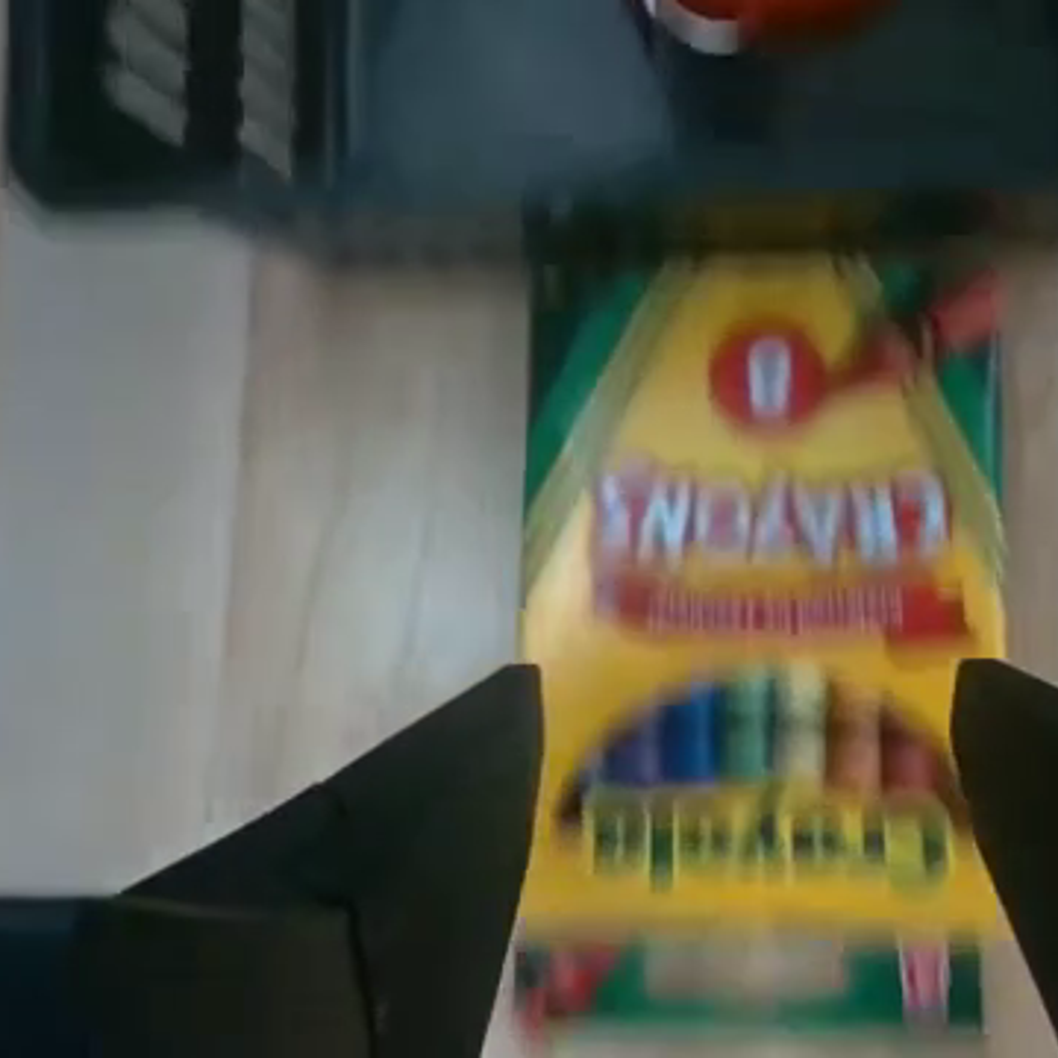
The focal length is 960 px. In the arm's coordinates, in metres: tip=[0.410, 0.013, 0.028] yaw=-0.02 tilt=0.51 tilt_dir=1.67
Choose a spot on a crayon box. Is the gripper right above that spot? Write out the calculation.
Crayon box: pixel (759, 589)
Where the gripper would land: (758, 700)
Offset right in the image ~ 0.001 m
Offset up in the image ~ 0.016 m
Image right, in the arm's axes = (cos(yaw), sin(yaw)) = (cos(-0.02), sin(-0.02)) = (1.000, -0.020)
Image up, in the arm's axes = (-sin(yaw), cos(yaw)) = (0.020, 1.000)
Move = offset right * image right + offset up * image up = 0.001 * (1.000, -0.020) + 0.016 * (0.020, 1.000) = (0.001, 0.016) m
Target = tip + move = (0.410, 0.013) + (0.001, 0.016) = (0.411, 0.029) m
Length of the move = sqrt(0.001**2 + 0.016**2) = 0.016 m
Lined up (within 0.02 m)? 0.016 < 0.02, so yes
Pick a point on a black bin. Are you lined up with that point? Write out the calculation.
Black bin: pixel (465, 119)
Where the gripper would land: (758, 700)
Offset right in the image ~ -0.046 m
Offset up in the image ~ 0.095 m
Image right, in the arm's axes = (cos(yaw), sin(yaw)) = (cos(-0.02), sin(-0.02)) = (1.000, -0.020)
Image up, in the arm's axes = (-sin(yaw), cos(yaw)) = (0.020, 1.000)
Move = offset right * image right + offset up * image up = -0.046 * (1.000, -0.020) + 0.095 * (0.020, 1.000) = (-0.044, 0.096) m
Target = tip + move = (0.410, 0.013) + (-0.044, 0.096) = (0.366, 0.109) m
Length of the move = sqrt((-0.044)**2 + 0.096**2) = 0.106 m
Lined up (within 0.02 m)? 0.106 >= 0.02, so no
